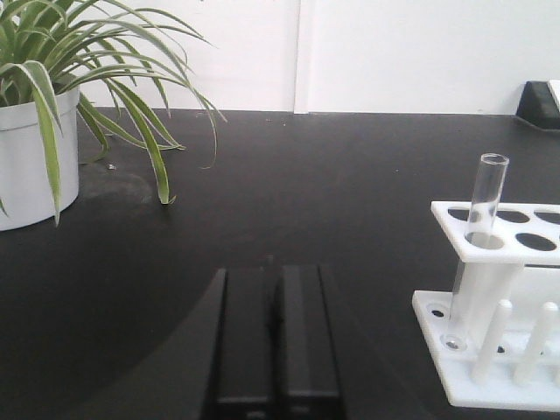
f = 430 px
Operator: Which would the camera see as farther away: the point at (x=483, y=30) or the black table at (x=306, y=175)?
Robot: the point at (x=483, y=30)
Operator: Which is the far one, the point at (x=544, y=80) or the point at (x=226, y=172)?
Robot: the point at (x=544, y=80)
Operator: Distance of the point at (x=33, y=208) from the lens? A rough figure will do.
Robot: about 0.44 m
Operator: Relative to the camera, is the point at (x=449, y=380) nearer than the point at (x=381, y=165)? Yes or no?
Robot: yes
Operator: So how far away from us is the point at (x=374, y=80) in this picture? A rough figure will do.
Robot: about 0.83 m
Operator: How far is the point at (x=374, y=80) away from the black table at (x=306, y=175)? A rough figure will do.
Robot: about 0.35 m
